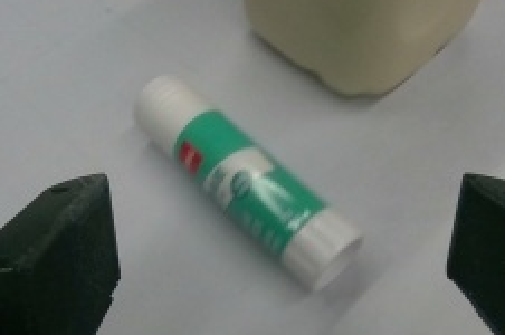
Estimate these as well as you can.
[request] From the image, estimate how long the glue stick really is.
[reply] Somewhere around 10.0 cm.
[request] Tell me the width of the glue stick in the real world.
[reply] Looks like 2.4 cm.
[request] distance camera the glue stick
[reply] 16.1 cm from the camera.
